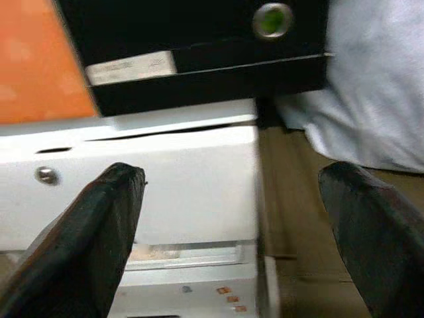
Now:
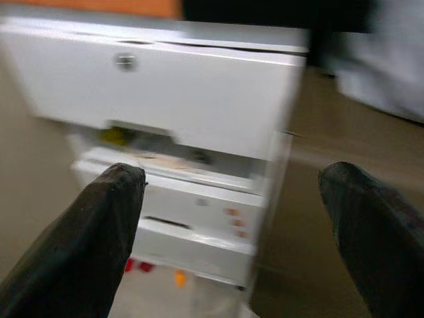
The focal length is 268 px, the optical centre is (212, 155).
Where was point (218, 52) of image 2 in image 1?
[160, 142]
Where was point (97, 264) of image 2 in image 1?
on the gripper
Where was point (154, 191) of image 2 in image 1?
[127, 292]
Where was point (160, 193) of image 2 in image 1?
[134, 293]
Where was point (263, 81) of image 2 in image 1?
[222, 161]
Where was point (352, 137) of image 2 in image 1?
hidden
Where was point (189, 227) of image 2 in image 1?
[178, 317]
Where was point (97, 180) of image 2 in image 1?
on the gripper
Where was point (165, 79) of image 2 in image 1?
hidden
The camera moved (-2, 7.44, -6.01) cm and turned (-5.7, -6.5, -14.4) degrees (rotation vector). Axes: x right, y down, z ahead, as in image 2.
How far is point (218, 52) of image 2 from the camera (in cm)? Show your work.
Match in image 1: (160, 142)
Lens distortion: small
With the camera's turn undone = (160, 142) rotated by (5.7, 6.5, 14.4) degrees = (198, 107)
Parallax in y = 107 - 52 = 55 px
Pixels from centre = 107 - 155 = -48 px
Depth = (focal length * move down - pixels from centre * move ahead) / parallax = (268 * 7.44 - (-48) * (-6.01)) / 55 = (1993.92 - 288.48) / 55 = 1705.44 / 55 = 31.0 cm
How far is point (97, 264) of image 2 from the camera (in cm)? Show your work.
Match in image 1: it moves with the camera, so can't triangulate
Estimated depth ~ 6.4 cm
